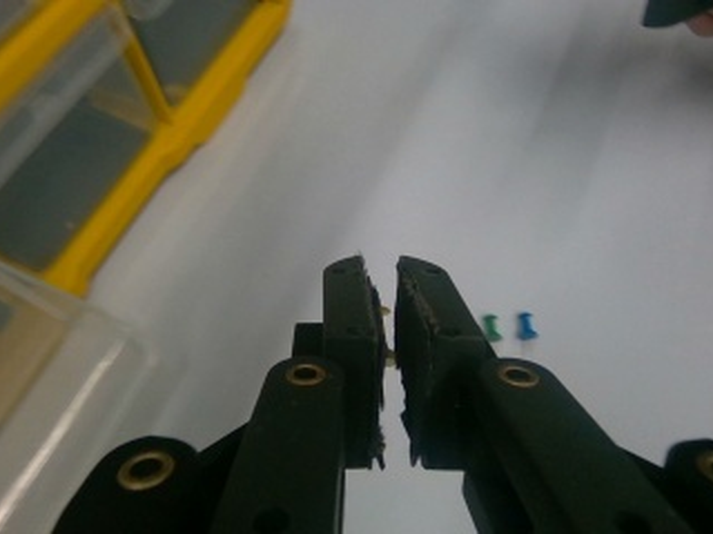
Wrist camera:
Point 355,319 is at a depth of 8.2 centimeters.
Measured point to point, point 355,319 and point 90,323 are 22.7 centimeters apart.
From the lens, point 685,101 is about 32.2 centimeters away.
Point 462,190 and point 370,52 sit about 12.9 centimeters from each other.
